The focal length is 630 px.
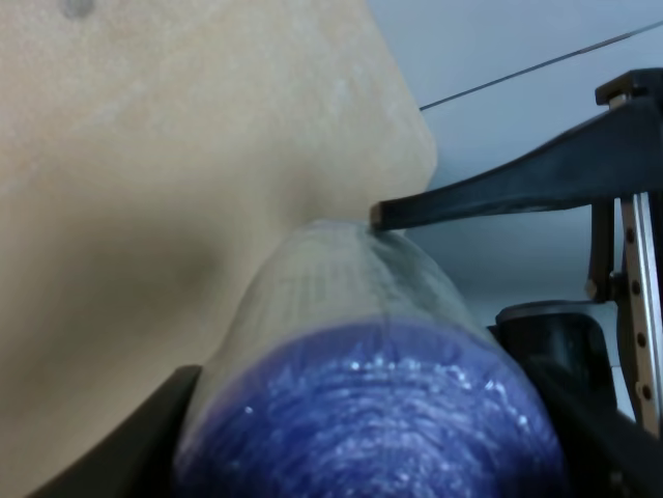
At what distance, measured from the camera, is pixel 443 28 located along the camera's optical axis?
0.470 m

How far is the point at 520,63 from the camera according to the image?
460 millimetres

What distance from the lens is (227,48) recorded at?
339 millimetres

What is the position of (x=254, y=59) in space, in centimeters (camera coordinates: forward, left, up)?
(35.3, 4.2, 10.3)

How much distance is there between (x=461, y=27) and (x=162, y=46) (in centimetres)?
24.5

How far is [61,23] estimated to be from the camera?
26.7cm

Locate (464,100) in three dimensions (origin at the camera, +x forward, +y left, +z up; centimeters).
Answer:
(50.2, -10.6, 11.4)

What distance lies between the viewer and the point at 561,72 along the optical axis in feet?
1.477

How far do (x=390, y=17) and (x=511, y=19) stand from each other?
8.9 centimetres

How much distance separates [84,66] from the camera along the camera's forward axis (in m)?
0.273

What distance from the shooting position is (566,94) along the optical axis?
45.9 cm

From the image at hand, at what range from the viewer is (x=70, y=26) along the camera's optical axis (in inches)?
10.65

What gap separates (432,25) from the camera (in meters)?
0.470

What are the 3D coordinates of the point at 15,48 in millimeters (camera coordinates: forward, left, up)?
(249, 123, 76)

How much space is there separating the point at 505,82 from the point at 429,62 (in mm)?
60
